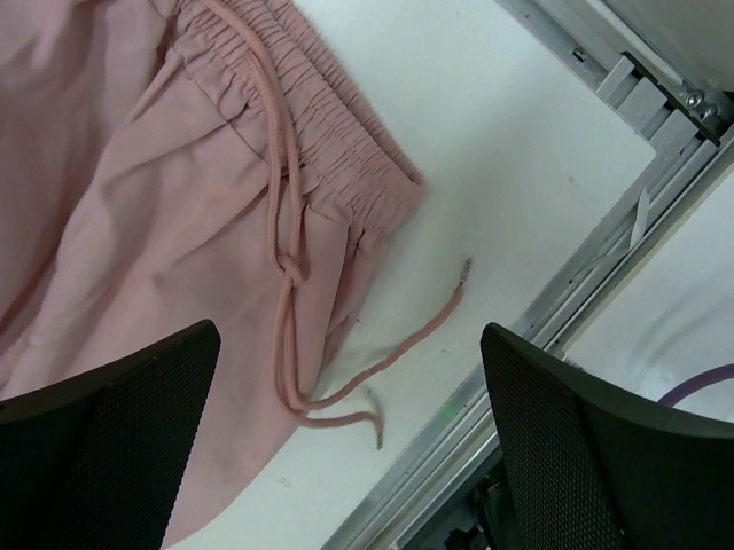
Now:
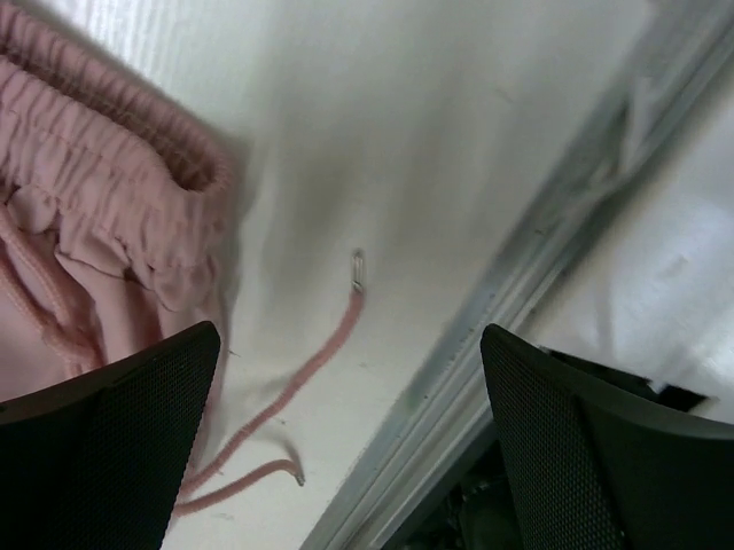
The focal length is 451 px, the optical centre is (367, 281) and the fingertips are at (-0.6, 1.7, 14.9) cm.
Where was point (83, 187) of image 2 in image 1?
[342, 173]
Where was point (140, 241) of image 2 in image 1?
[367, 210]
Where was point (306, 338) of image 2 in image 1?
[414, 318]
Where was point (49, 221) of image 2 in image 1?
[312, 189]
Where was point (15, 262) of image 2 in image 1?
[279, 209]
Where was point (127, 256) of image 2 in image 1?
[353, 218]
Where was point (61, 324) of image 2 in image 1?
[290, 254]
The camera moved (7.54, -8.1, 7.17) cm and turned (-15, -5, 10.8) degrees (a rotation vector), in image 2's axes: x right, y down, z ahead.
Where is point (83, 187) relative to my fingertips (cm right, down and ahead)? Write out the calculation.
Same point in image 1: (342, 173)
Lens distortion: small
Without the rotation = (342, 173) rotated by (15, 5, -10.8) degrees = (347, 42)
Parallax in x = 347 - 83 = 264 px
Pixels from centre = 347 - 367 = -20 px
Depth = (focal length * move right - pixels from centre * move ahead) / parallax = (451 * 7.54 - (-20) * 7.17) / 264 = (3400.54 - (-143.4)) / 264 = 3543.94 / 264 = 13.4 cm
Right of the camera: about -8.6 cm
Down from the camera: about -2.9 cm
From the fingertips = (right, down, depth) - fingertips = (-8.6, -2.9, 13.4) - (-0.6, 1.7, 14.9) = (-8.0, -4.6, -1.5) cm
Is that point where the fingertips would close? no
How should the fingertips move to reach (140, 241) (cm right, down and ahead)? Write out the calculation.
Same point in image 1: (367, 210)
Lens distortion: small
Without the rotation = (367, 210) rotated by (15, 5, -10.8) degrees = (382, 79)
Parallax in x = 382 - 140 = 242 px
Pixels from centre = 382 - 367 = 15 px
Depth = (focal length * move right - pixels from centre * move ahead) / parallax = (451 * 7.54 - 15 * 7.17) / 242 = (3400.54 - 107.55) / 242 = 3292.99 / 242 = 13.6 cm
Right of the camera = (x - centre x) * depth / focal length = (140 - 367) * 13.6 / 451 = -6.8 cm
Down from the camera = (y - centre y) * depth / focal length = (241 - 281) * 13.6 / 451 = -1.2 cm
From the fingertips = (right, down, depth) - fingertips = (-6.8, -1.2, 13.6) - (-0.6, 1.7, 14.9) = (-6.2, -2.9, -1.3) cm
Is that point where the fingertips would close? no
